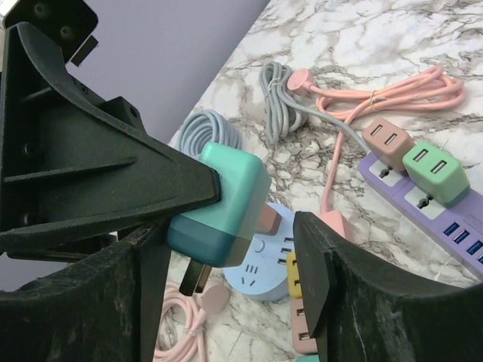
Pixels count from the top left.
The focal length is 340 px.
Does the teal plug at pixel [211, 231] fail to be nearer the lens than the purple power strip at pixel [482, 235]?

No.

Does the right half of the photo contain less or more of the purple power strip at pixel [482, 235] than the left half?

More.

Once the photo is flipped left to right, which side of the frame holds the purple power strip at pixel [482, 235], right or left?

Left.

